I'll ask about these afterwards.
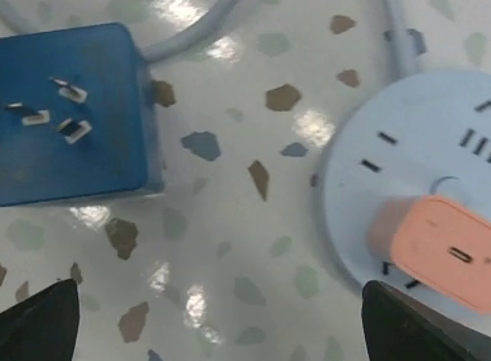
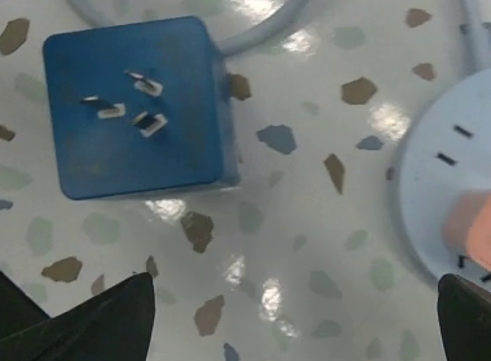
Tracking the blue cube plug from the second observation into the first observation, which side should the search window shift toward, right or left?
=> left
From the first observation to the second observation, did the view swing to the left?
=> yes
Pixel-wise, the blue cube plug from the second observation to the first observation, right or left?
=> left
